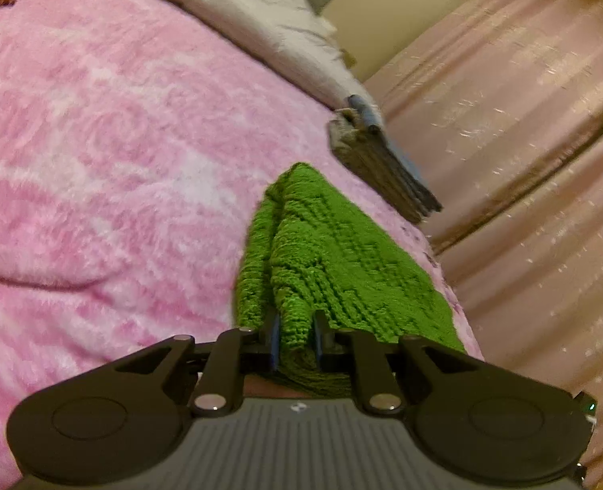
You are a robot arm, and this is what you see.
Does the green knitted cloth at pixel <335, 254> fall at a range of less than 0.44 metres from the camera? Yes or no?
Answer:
yes
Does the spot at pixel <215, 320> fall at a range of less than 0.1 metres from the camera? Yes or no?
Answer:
no
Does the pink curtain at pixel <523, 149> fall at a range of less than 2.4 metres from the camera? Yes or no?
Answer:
yes
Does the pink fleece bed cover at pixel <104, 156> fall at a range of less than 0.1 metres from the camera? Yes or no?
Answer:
no
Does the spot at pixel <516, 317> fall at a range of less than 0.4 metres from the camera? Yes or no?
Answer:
no
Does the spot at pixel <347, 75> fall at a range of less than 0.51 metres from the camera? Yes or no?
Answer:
no
